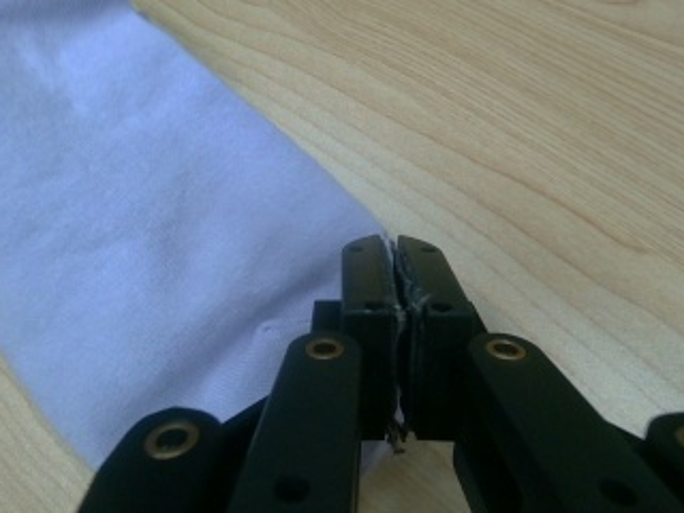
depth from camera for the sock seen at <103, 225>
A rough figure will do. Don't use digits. twelve centimetres
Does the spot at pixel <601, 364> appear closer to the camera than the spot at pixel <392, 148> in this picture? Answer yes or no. yes
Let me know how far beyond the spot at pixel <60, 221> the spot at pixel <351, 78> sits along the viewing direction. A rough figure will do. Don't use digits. four centimetres
